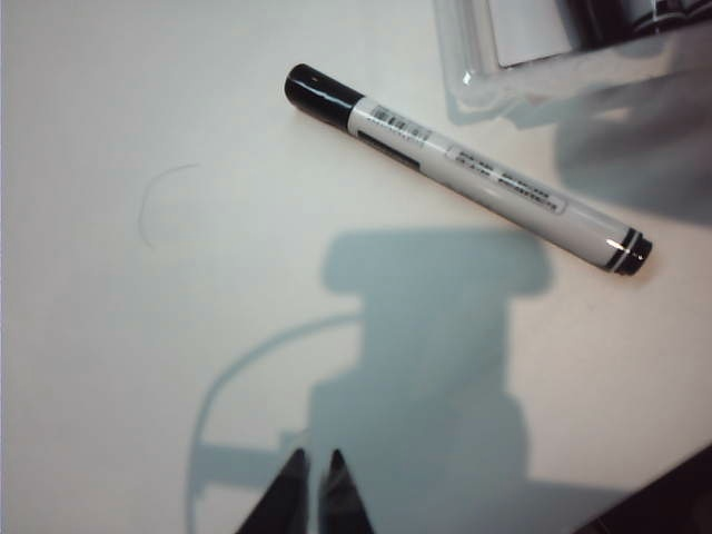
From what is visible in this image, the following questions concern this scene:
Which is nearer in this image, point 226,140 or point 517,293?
point 517,293

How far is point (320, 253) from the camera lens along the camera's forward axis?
0.204 metres

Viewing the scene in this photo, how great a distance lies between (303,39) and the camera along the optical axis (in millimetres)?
208

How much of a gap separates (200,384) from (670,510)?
0.595ft

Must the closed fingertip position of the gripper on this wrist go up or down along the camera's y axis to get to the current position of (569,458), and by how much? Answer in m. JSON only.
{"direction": "down", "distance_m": 0.028}

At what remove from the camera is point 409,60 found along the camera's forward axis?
194mm

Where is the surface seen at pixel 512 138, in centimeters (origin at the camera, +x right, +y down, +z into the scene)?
(5.3, -4.7, 18.2)

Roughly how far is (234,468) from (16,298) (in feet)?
0.468

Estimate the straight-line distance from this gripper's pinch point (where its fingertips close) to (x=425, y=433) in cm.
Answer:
10.2

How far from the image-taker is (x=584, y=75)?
17.6 centimetres

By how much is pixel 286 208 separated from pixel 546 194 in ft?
0.333

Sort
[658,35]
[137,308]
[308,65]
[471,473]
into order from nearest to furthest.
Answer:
[658,35] → [471,473] → [308,65] → [137,308]

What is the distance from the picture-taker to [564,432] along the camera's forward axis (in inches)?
6.89

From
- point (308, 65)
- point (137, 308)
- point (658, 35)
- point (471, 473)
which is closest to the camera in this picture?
point (658, 35)

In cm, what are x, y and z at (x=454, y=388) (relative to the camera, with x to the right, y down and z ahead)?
(3.3, 4.5, 18.7)

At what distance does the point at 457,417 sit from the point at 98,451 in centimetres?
16.7

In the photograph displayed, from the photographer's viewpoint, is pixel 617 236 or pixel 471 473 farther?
pixel 471 473

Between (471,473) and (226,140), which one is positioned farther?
(226,140)

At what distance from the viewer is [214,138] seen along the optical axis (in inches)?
8.67

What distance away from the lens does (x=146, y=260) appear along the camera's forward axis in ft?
0.752

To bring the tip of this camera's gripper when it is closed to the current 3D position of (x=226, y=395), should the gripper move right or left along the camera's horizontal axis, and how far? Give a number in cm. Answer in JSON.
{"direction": "left", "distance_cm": 5.0}

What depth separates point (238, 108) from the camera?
0.711 feet

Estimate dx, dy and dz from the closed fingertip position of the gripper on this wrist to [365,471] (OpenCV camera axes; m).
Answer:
(0.009, 0.041, 0.101)

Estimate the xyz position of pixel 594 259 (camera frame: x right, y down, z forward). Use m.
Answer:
(0.074, -0.003, 0.164)

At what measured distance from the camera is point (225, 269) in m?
0.217

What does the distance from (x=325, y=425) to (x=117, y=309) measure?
4.40 inches

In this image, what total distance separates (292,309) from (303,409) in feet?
0.133
